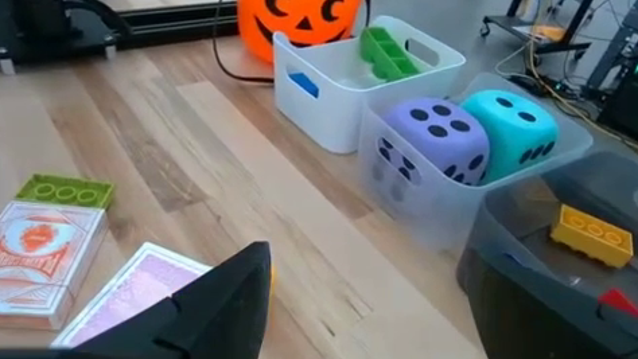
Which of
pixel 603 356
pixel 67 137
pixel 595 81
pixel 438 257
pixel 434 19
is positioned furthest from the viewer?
pixel 434 19

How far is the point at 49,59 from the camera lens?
1.636 ft

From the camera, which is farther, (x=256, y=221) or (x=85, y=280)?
(x=256, y=221)

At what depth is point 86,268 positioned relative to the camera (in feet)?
1.004

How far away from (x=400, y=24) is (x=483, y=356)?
41.2 centimetres

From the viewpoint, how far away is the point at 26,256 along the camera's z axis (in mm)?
288

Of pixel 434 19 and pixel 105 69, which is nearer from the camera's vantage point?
pixel 105 69

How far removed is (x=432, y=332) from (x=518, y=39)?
3.479 m

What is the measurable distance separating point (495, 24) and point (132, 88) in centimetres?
336.6

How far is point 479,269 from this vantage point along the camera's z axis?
0.098 m

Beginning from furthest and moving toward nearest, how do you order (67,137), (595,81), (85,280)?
(595,81) > (67,137) > (85,280)

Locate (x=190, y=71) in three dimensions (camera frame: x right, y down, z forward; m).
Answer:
(-0.158, -0.133, 0.545)

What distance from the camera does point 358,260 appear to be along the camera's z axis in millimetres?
356

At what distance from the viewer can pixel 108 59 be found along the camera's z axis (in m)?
0.535

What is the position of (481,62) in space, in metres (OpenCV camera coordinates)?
(1.092, -0.787, 2.926)

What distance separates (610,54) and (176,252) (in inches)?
122.37

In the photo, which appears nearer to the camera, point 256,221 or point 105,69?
point 256,221

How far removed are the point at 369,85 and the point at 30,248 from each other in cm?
40.8

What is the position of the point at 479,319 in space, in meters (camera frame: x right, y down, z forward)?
(0.036, 0.031, 0.096)

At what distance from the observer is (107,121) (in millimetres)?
443

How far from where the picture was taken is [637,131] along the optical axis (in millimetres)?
2451

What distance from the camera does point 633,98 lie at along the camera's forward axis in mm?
2429

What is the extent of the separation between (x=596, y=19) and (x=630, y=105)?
1233 mm
